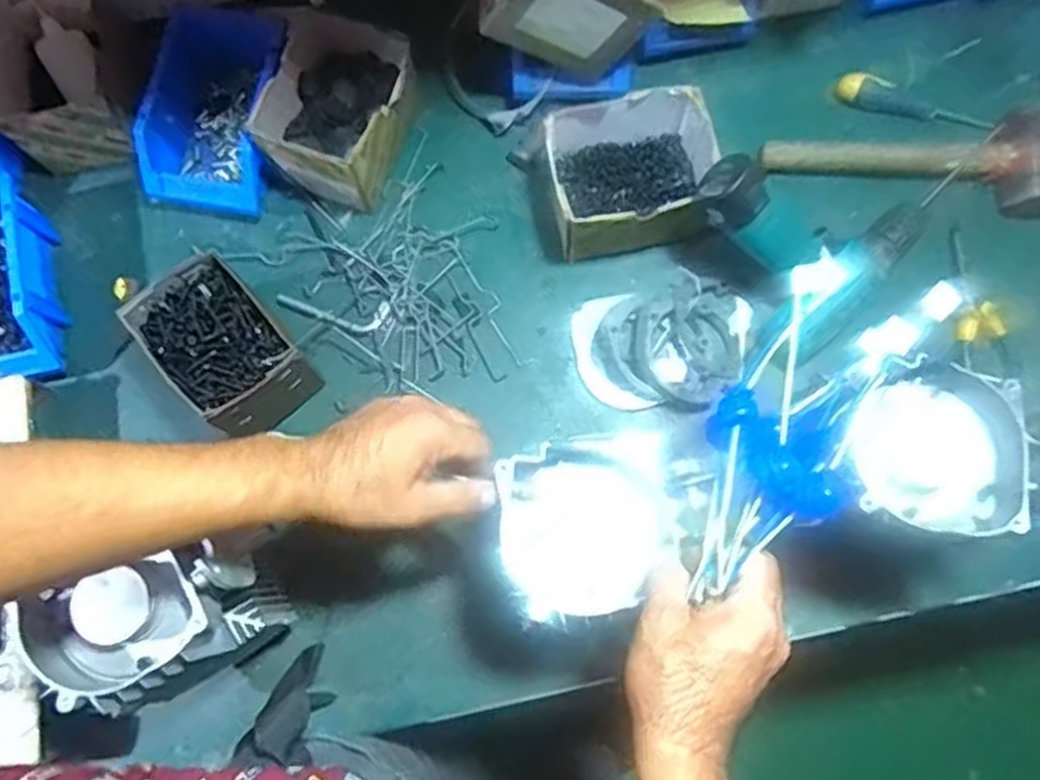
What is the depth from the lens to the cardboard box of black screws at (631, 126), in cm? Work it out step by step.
Edge pixels: (541, 191), (720, 151)
Real span across the view ≈ 17.3 cm
Span in pixels = √((720 − 541)² + (191 − 151)²) = 183 px
Focal length ≈ 780 px
Distance = focal length × real span ÷ span in pixels = 780 × 17.3 ÷ 183 = 73.7 cm
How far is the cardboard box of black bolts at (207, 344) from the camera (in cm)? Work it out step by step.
Edge pixels: (159, 278), (278, 426)
Real span across the view ≈ 17.2 cm
Span in pixels = √((278 − 159)² + (426 − 278)²) = 190 px
Distance = focal length × real span ÷ span in pixels = 780 × 17.2 ÷ 190 = 70.6 cm
